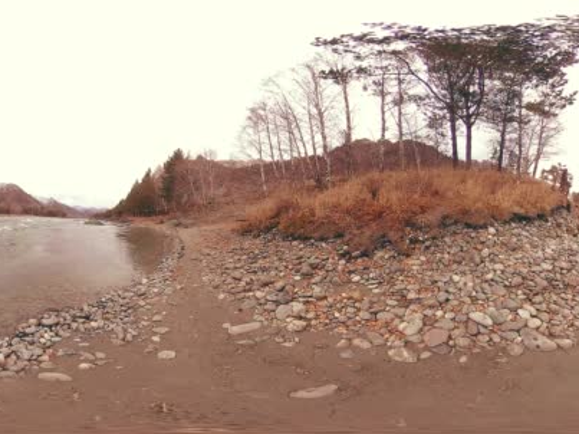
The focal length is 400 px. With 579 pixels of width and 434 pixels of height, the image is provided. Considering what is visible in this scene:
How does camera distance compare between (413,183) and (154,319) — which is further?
(413,183)

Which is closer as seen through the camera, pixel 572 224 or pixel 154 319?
pixel 154 319

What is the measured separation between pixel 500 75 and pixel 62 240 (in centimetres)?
2115

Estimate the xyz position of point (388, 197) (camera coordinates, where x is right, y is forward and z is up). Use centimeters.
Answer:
(291, 1255, 58)

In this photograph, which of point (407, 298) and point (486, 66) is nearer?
point (407, 298)

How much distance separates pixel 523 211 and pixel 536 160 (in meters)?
27.5

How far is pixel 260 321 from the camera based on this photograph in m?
8.59

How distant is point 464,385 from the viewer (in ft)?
21.3

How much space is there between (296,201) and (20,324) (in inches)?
381

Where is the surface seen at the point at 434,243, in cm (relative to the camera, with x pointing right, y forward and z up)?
(360, 1069, -68)

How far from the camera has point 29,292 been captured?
9.80 meters

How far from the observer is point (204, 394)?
5910mm

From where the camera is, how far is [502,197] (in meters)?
12.1

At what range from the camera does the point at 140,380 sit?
6217mm

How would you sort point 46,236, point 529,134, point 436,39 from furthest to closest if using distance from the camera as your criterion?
point 529,134
point 46,236
point 436,39

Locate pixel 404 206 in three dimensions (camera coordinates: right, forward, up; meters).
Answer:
(3.16, 11.76, 0.30)

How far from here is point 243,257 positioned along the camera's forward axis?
1250cm

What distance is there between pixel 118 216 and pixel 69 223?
1960 centimetres

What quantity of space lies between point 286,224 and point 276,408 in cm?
841

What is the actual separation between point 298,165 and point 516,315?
41.8 m

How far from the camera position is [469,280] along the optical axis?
9.35 m

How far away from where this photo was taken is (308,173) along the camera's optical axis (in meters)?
44.5

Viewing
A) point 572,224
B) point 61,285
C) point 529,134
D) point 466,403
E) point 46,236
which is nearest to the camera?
point 466,403
